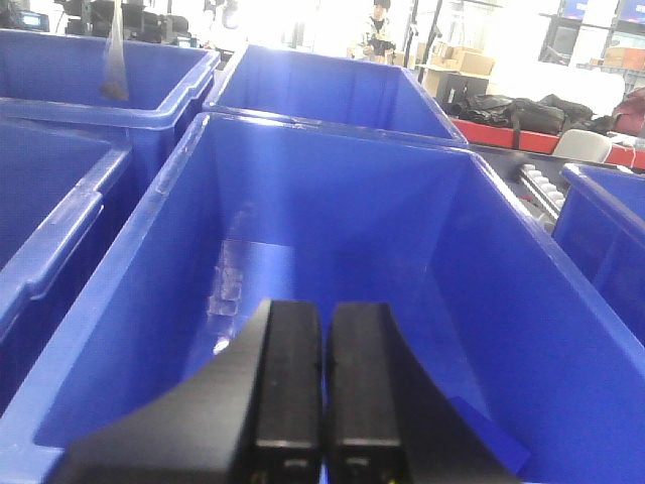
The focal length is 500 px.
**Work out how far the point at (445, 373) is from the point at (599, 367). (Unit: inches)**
About 7 inches.

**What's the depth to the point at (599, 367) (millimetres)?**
About 342 millimetres.

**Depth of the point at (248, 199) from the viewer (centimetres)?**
About 64 centimetres.

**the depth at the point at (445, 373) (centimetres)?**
About 51 centimetres.

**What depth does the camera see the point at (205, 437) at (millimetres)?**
About 66 millimetres.

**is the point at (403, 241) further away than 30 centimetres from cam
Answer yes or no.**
Yes.

